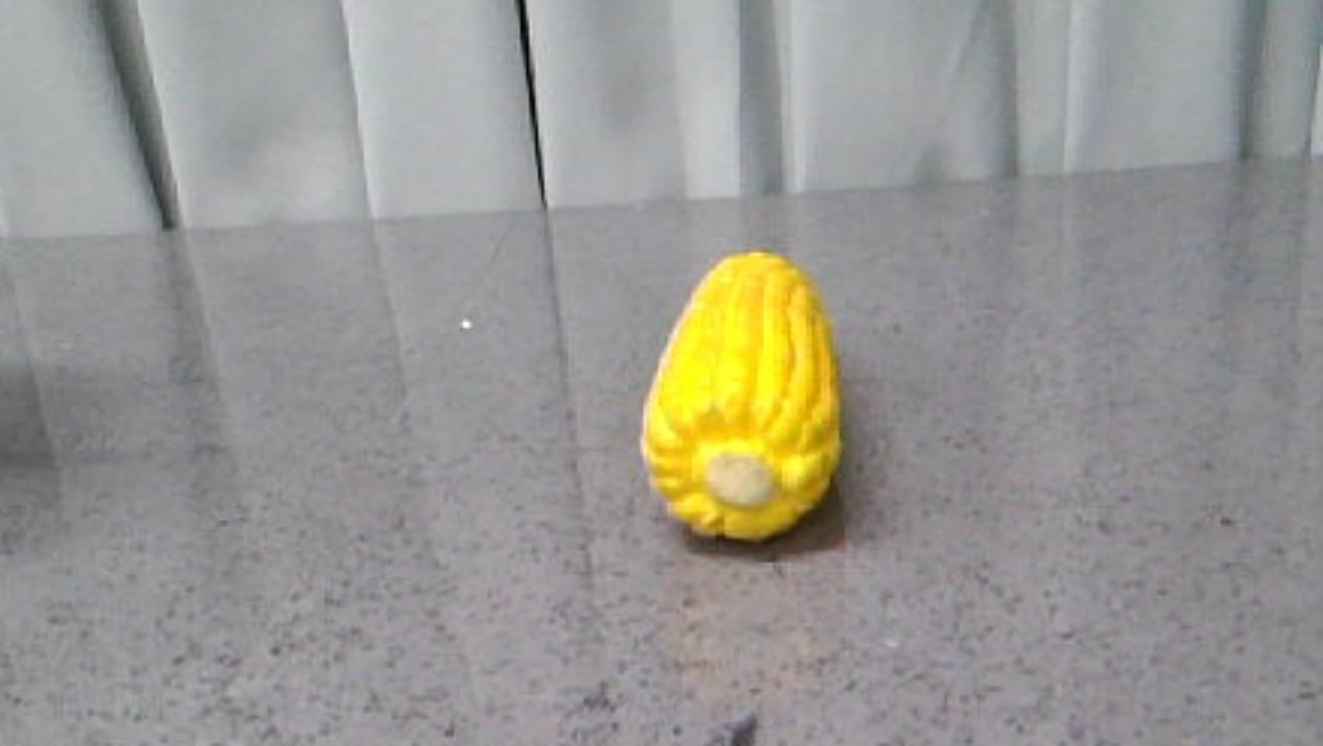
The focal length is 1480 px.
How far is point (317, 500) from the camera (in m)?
0.430
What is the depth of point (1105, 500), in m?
0.390
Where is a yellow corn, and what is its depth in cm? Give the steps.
Pixel: (744, 404)
Edges: (650, 397), (837, 397)
Span in pixels = 837 - 650 = 187 px
Real span: about 4.8 cm
Distance from the camera = focal length * real span / span in pixels = 1480 * 4.8 / 187 = 38.0 cm
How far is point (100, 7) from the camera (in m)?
0.736
